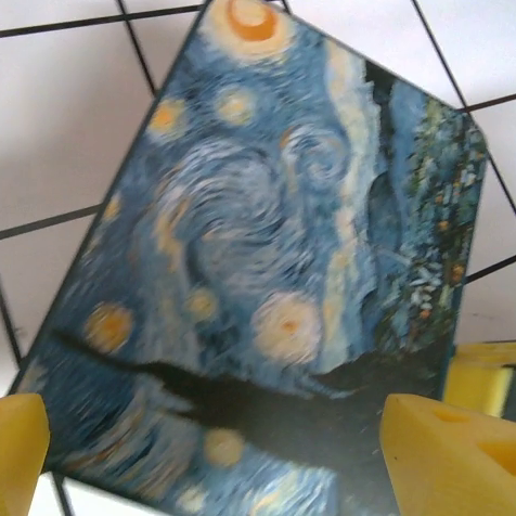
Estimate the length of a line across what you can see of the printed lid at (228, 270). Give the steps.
True span: about 12.7 cm
Opposite edges: (100, 209), (445, 374)
Apparent span = sqrt((445 - 100)^2 + (374 - 209)^2) = 382 px
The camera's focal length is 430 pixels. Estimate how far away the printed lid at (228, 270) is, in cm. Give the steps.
Distance = focal length * true span / apparent span = 430 * 12.7 / 382 = 14.3 cm
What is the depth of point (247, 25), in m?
0.156
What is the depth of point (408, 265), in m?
0.151
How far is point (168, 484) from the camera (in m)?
0.115
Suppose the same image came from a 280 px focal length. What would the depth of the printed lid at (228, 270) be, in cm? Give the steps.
Distance = focal length * true span / apparent span = 280 * 12.7 / 382 = 9.3 cm
